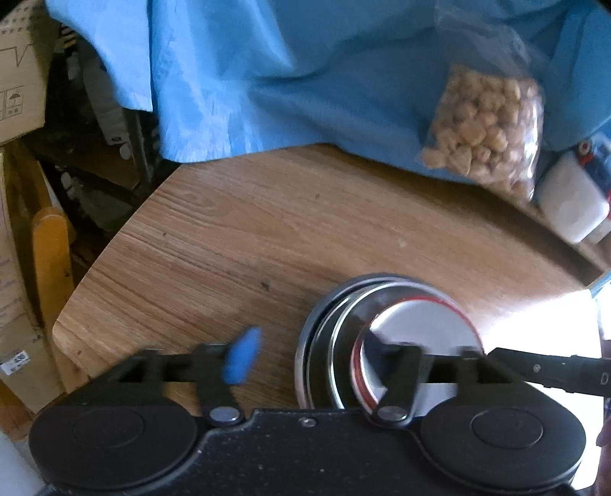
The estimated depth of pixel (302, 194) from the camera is 0.32 meters.
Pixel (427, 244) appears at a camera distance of 0.31 meters.
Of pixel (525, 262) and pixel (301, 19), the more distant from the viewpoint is pixel (525, 262).
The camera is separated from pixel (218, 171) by 0.32 meters.
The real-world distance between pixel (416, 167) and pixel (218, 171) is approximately 0.24 meters.
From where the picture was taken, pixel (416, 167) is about 0.33 meters away.
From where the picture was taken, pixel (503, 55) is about 0.20 meters away.
